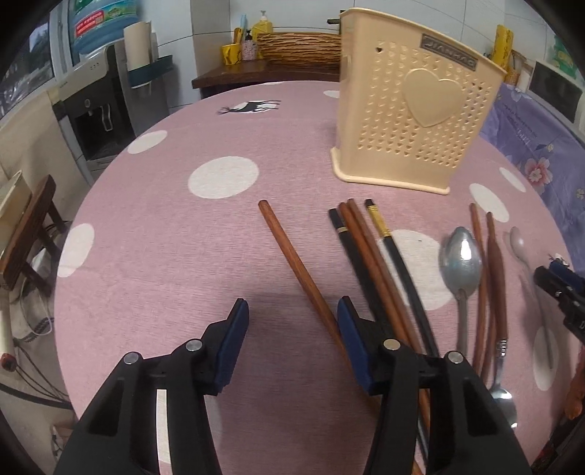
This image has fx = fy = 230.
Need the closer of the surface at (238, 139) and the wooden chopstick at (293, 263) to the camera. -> Of the surface at (238, 139) and the wooden chopstick at (293, 263), the camera is closer to the wooden chopstick at (293, 263).
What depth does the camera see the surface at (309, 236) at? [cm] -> The camera sees the surface at (309, 236) at a depth of 16.1cm.
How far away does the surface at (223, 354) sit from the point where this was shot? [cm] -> The surface at (223, 354) has a depth from the camera of 7.0cm.
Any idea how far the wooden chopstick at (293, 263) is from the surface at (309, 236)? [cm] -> The direct distance between the wooden chopstick at (293, 263) and the surface at (309, 236) works out to 2.8cm.
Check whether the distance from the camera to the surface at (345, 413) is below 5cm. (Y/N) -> N.
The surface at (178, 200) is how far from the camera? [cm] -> The surface at (178, 200) appears at a camera distance of 18.4cm.
